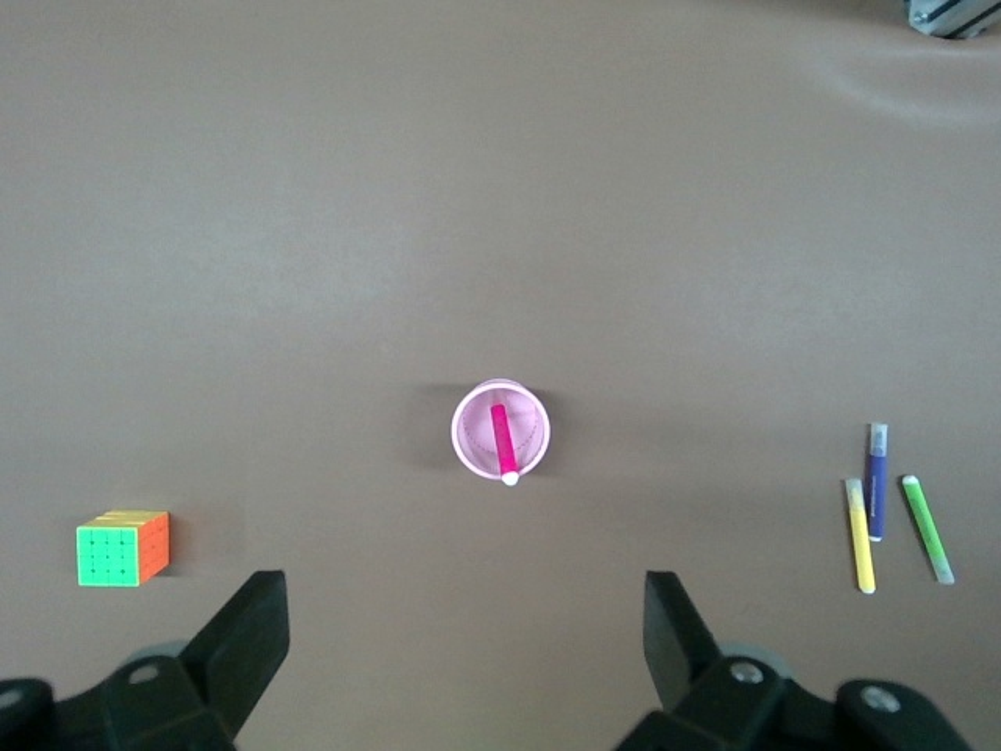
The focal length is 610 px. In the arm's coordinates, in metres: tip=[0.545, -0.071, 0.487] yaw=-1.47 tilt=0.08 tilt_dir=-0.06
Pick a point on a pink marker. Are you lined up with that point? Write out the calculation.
Pink marker: pixel (502, 431)
Going straight down, the gripper lands at: (491, 435)
Error right in the picture ~ 0.012 m
Error up in the picture ~ 0.013 m
Picture right, in the arm's axes = (cos(yaw), sin(yaw)) = (cos(-1.47), sin(-1.47)) = (0.101, -0.995)
Picture up, in the arm's axes = (-sin(yaw), cos(yaw)) = (0.995, 0.101)
Move = error right * picture right + error up * picture up = 0.012 * (0.101, -0.995) + 0.013 * (0.995, 0.101) = (0.014, -0.011) m
Goal = tip + move = (0.545, -0.071) + (0.014, -0.011) = (0.559, -0.082) m
Length of the move = sqrt(0.014**2 + (-0.011)**2) = 0.018 m
Lined up (within 0.02 m)? 0.018 < 0.02, so yes
